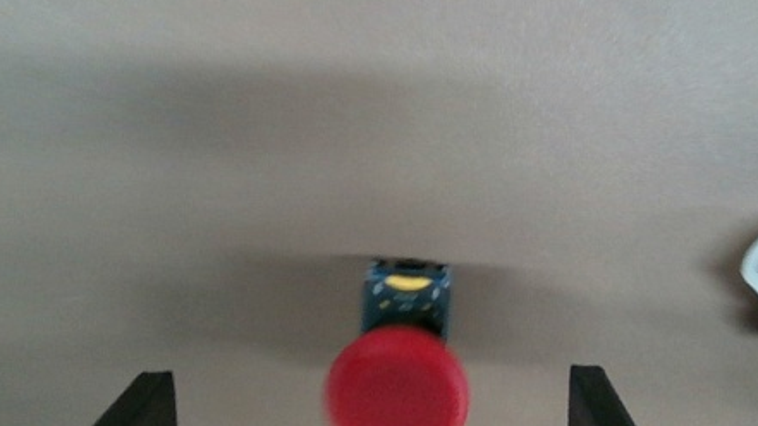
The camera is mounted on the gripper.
Do you know how far the fingertips are from the red button at <397, 395>?
Answer:
Roughly 1.5 cm.
